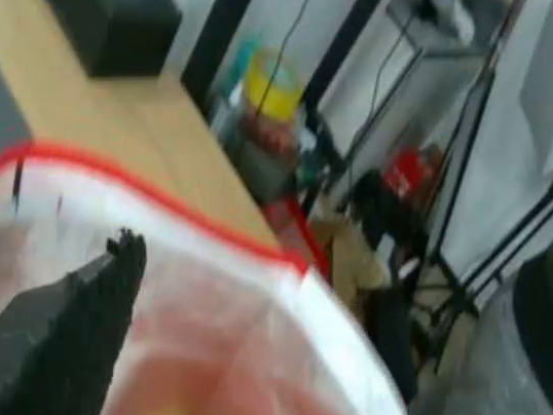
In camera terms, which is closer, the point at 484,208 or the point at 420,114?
the point at 420,114

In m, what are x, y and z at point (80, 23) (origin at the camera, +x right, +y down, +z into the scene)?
(-0.265, -0.187, 0.709)

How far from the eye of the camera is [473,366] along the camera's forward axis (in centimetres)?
82.3

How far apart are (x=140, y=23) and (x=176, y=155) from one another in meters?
0.141

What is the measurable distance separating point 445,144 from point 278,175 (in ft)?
4.925

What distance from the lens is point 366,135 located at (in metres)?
1.669

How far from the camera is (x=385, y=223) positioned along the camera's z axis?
74.51 inches

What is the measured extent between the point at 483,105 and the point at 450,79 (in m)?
0.219

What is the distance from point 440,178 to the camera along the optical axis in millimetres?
2113

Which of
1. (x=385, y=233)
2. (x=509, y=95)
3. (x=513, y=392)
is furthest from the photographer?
(x=509, y=95)

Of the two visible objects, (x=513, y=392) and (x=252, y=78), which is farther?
(x=252, y=78)

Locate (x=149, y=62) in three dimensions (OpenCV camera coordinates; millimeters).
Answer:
(-187, -160, 766)

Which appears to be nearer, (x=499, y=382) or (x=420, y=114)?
(x=499, y=382)

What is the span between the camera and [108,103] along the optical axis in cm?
71.1

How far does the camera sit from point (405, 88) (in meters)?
1.687

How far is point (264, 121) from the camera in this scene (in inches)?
40.01

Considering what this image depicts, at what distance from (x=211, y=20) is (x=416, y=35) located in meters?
0.909

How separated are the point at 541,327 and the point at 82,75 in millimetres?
730

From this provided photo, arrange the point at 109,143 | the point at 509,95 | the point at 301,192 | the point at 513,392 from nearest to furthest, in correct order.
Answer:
the point at 109,143 < the point at 513,392 < the point at 301,192 < the point at 509,95

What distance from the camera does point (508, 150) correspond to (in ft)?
7.636

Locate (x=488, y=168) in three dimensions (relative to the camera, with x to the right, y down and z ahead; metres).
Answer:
(1.037, -0.141, 2.377)

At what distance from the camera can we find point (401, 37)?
62.31 inches

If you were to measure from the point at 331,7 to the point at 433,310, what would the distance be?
1.184m
